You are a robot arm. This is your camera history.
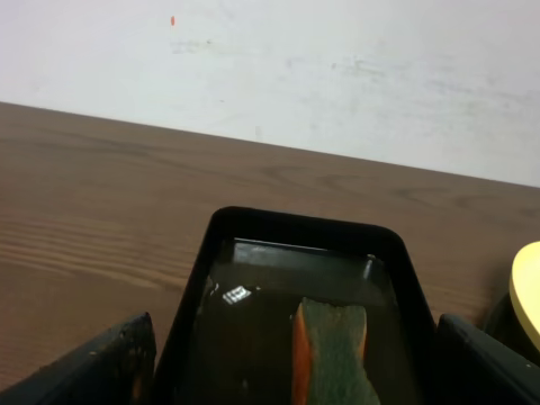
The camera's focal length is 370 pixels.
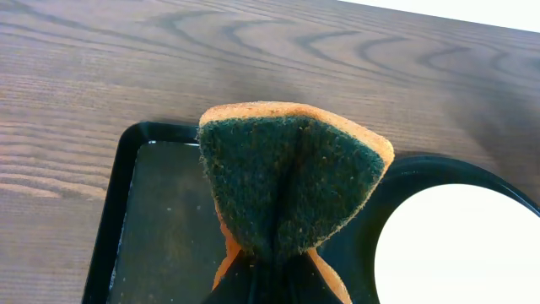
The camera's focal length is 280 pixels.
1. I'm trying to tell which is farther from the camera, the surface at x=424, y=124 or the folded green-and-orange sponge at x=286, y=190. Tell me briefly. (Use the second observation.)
The surface at x=424, y=124 is deeper.
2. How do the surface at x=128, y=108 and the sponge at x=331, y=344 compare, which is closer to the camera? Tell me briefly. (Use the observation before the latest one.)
The sponge at x=331, y=344.
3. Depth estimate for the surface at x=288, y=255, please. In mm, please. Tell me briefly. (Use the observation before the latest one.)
The depth is 371 mm.
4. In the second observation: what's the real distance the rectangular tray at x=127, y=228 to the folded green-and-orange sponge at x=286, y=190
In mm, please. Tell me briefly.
It comes to 263 mm.
